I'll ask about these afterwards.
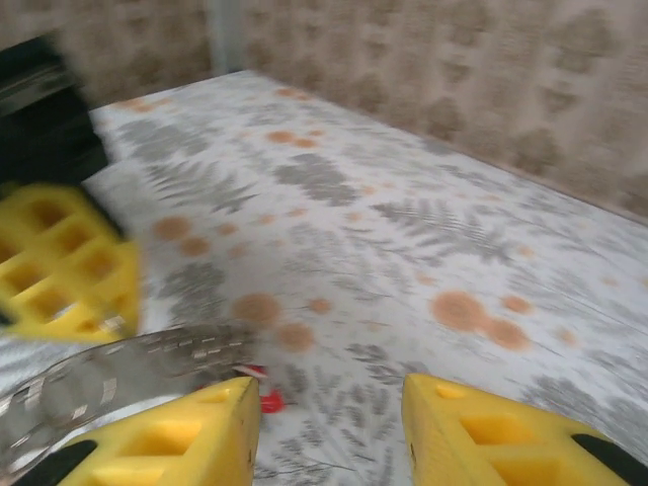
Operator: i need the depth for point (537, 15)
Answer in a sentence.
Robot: It's roughly 46.4 cm from the lens.
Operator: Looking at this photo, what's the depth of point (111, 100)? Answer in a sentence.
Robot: Its depth is about 72.3 cm.
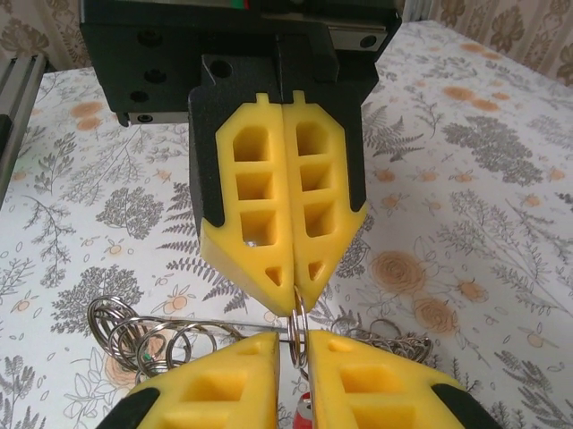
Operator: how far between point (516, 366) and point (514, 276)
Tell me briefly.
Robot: About 7.4 cm.
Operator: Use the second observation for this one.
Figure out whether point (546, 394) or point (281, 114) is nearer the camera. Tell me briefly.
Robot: Point (281, 114), by the look of it.
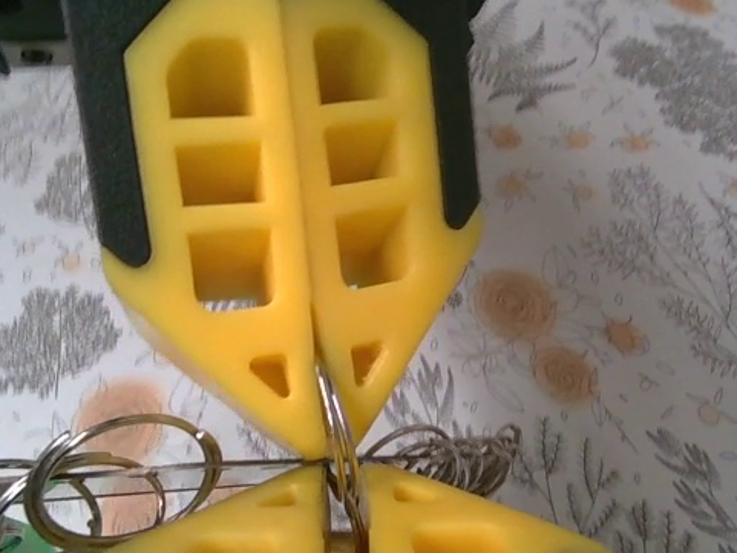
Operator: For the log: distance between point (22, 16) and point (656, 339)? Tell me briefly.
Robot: Close to 29.1 cm.
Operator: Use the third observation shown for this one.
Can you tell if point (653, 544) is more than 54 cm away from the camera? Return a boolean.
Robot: false
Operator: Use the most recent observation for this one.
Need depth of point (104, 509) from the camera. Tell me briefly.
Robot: Looks like 24.2 cm.
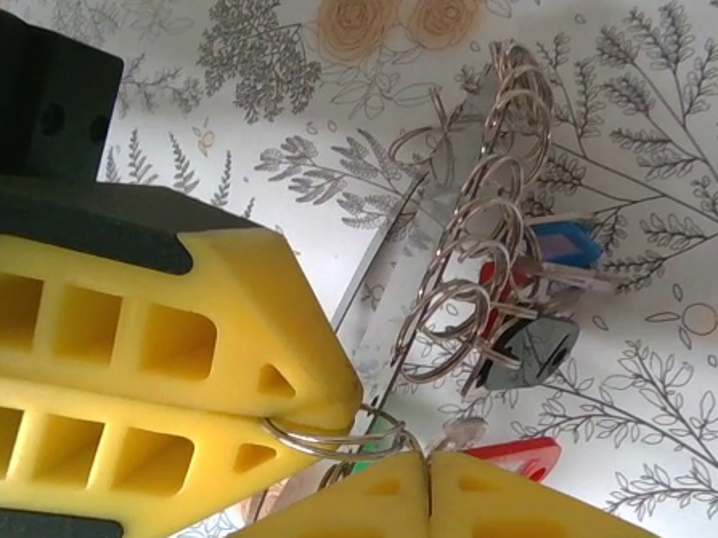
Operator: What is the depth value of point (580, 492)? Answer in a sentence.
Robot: It's 18.3 cm away.
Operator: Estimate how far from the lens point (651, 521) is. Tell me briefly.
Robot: Maybe 17.0 cm.
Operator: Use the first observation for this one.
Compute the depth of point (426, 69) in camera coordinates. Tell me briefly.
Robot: Estimated at 58.5 cm.
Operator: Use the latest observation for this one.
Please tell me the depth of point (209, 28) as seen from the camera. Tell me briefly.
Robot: Close to 30.3 cm.
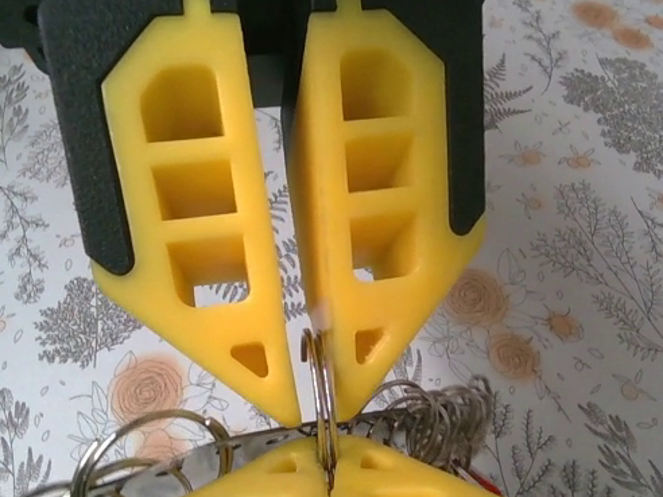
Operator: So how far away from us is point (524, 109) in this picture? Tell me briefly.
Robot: Around 41.1 cm.
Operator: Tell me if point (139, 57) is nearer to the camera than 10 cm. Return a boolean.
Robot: true
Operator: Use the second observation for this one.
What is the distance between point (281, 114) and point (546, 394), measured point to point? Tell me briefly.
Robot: Just about 23.5 cm.
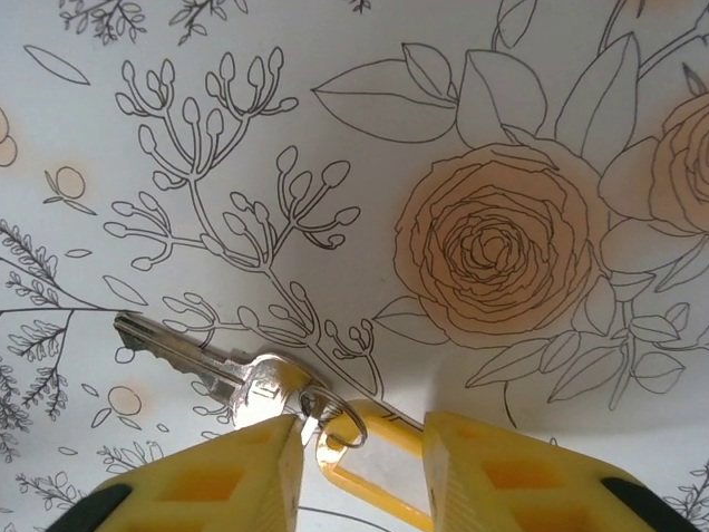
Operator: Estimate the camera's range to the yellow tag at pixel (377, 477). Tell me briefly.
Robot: About 10.5 cm.
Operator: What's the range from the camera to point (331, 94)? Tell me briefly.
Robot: Estimated at 7.9 cm.
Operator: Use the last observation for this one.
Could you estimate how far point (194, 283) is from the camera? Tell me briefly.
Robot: Approximately 9.6 cm.
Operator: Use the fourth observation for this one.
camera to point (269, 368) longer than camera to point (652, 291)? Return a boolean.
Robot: false
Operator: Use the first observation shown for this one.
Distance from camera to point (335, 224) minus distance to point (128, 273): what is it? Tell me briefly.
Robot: Around 28.2 cm deeper.
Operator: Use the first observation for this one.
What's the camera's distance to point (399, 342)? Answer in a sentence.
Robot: It's about 31.4 cm away.
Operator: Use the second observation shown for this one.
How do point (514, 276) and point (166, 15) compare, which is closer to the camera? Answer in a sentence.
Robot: I'd say point (166, 15).
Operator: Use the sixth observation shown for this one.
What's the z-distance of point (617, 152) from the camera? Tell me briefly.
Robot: About 7.5 cm.
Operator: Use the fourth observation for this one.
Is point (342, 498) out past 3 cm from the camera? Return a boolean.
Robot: true
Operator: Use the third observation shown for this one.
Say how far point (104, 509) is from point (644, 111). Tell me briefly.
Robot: Roughly 37.6 cm in a straight line.
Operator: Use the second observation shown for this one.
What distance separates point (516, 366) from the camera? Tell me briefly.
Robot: Close to 22.0 cm.
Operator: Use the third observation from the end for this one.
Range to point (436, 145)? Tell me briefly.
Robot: Around 22.2 cm.
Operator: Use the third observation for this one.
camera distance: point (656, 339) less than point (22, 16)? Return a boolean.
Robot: false
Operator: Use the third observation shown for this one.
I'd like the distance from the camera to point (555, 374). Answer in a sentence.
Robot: Point (555, 374) sits about 28.5 cm away.
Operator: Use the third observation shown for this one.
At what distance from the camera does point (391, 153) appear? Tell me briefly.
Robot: Depth: 8.3 cm.
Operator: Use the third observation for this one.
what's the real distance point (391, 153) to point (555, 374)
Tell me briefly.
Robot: Around 22.8 cm.
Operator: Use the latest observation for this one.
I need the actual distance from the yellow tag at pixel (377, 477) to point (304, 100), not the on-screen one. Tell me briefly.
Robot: Around 8.7 cm, point to point.
